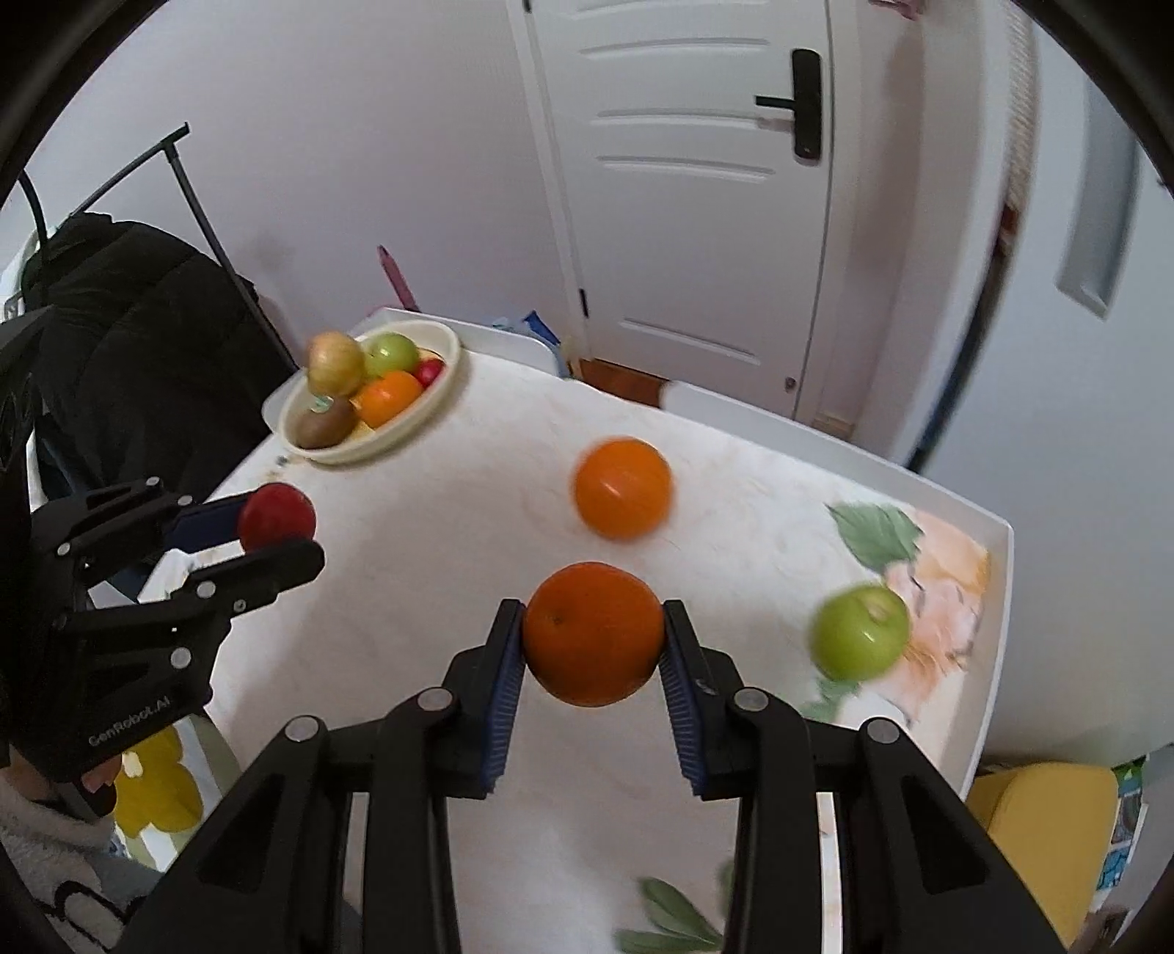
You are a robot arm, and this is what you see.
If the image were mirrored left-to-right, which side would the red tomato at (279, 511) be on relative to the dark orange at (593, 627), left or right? Right.
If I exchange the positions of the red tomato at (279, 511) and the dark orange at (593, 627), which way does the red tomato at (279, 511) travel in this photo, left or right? Right.
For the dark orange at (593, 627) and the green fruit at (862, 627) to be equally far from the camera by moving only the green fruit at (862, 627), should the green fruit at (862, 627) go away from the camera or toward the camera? Toward the camera.
